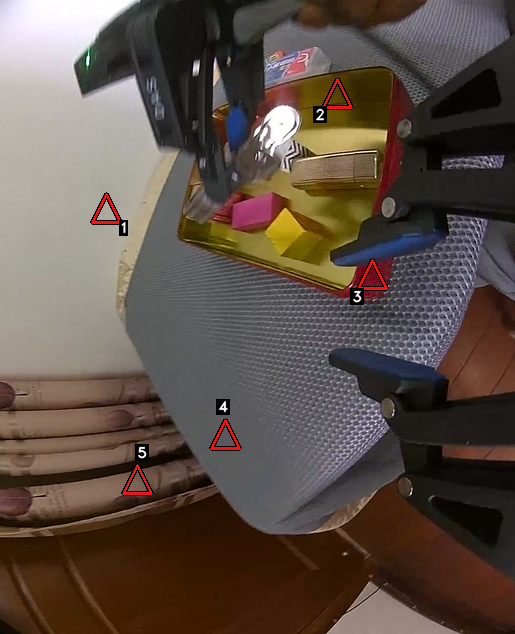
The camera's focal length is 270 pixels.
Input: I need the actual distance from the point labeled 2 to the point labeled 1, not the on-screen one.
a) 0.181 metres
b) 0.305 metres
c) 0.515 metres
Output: c
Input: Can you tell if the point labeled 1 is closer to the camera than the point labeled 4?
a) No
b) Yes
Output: a
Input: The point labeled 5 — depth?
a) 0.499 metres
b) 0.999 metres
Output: a
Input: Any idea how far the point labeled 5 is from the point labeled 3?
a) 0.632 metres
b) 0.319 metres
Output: a
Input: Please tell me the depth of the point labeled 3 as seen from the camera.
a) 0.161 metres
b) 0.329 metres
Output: a
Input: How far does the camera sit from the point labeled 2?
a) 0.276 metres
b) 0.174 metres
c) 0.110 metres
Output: b
